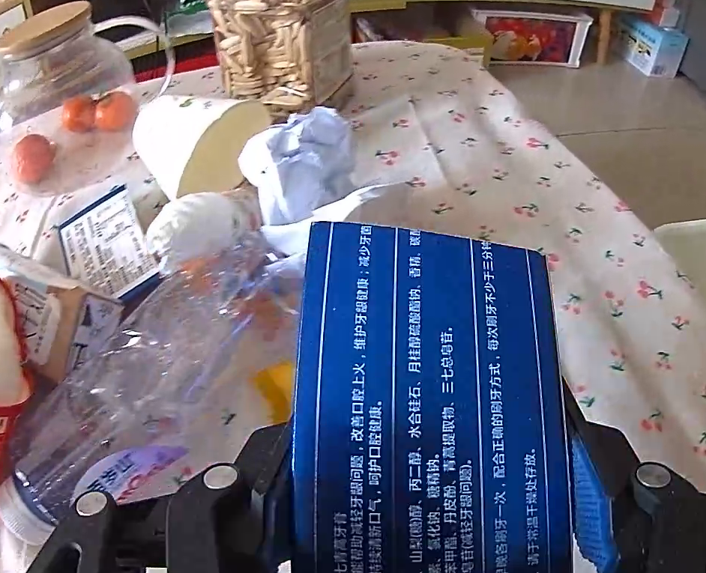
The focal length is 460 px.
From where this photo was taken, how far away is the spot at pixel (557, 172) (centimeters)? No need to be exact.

Around 31 cm.

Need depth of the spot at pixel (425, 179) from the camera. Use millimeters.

It's about 298 mm away.

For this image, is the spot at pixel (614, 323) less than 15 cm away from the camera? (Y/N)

N

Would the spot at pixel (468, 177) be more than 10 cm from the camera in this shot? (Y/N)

Y

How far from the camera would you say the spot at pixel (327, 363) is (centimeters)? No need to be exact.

Looks like 9 cm.

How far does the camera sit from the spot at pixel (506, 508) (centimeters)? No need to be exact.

It's roughly 8 cm from the lens.

